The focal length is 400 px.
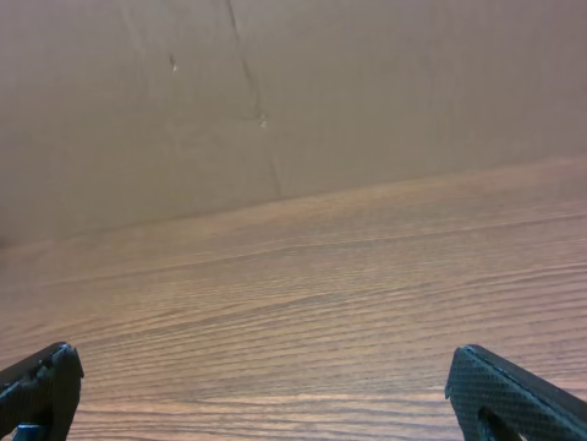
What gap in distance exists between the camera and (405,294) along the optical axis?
38.6 cm

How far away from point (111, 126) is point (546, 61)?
608mm

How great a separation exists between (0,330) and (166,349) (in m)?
0.262

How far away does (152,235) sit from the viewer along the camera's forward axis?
63.4cm

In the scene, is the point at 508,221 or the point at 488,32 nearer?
the point at 508,221

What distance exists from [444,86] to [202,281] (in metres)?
0.407

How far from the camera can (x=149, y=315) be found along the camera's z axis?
17.21 inches

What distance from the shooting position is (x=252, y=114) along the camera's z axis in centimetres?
57.5

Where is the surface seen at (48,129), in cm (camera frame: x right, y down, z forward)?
(-39.2, -14.6, 60.2)

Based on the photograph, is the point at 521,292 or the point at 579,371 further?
the point at 521,292

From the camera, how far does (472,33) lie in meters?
0.509

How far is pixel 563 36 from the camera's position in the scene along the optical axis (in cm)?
50.6

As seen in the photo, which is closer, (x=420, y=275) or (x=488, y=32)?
(x=420, y=275)

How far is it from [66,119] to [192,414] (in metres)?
0.503

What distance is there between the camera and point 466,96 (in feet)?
1.797

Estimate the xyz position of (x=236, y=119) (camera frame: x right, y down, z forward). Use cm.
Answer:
(-8.5, -14.9, 58.0)

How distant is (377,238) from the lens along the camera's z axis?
48.5 centimetres

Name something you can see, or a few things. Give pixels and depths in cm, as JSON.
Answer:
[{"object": "brown cardboard wall", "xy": [365, 87], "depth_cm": 54.8}]
